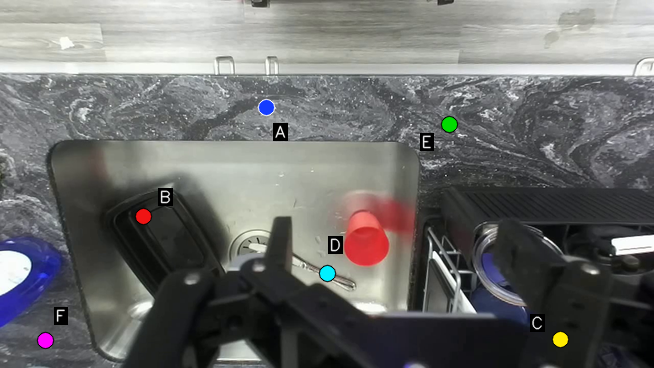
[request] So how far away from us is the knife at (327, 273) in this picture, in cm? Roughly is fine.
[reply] 75 centimetres
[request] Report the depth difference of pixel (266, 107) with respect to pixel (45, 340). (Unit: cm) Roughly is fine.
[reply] -15 centimetres
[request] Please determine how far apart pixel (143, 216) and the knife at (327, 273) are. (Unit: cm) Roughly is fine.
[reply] 37 centimetres
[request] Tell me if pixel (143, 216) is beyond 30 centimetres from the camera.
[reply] yes
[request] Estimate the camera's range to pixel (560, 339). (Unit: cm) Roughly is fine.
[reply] 8 centimetres
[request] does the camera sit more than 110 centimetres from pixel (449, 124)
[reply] no
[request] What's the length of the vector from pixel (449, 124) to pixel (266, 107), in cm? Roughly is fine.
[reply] 24 centimetres
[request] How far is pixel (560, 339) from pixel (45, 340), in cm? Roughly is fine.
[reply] 81 centimetres
